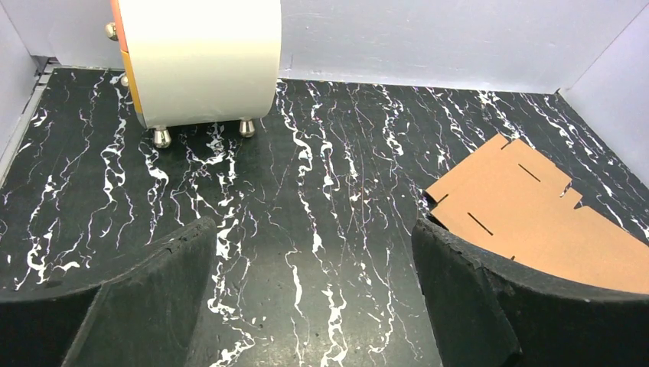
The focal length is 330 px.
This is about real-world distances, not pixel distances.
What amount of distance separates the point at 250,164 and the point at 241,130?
0.199 ft

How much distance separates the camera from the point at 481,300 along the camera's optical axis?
88mm

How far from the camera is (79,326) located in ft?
0.212

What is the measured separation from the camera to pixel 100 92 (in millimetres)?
528

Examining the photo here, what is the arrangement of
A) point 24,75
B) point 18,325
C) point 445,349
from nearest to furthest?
point 18,325 → point 445,349 → point 24,75

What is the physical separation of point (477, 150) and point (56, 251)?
670 millimetres

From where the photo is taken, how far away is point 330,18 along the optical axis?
0.588 meters

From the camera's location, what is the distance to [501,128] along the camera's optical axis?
0.693 metres

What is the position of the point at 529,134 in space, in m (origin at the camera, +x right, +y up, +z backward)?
(0.452, 0.113, -0.703)

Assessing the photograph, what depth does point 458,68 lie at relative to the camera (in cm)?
73.7

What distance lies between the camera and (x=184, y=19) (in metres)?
0.347

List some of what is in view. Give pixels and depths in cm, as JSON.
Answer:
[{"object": "cream-white drum", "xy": [200, 57], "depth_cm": 37.1}]

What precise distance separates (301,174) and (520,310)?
1.469 feet

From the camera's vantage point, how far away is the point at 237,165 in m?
0.495

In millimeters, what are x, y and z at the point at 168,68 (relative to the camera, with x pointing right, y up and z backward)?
(-167, 132, -366)

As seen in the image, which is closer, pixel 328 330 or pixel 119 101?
pixel 328 330

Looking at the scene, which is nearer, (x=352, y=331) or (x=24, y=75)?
(x=352, y=331)

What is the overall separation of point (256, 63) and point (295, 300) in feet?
0.948
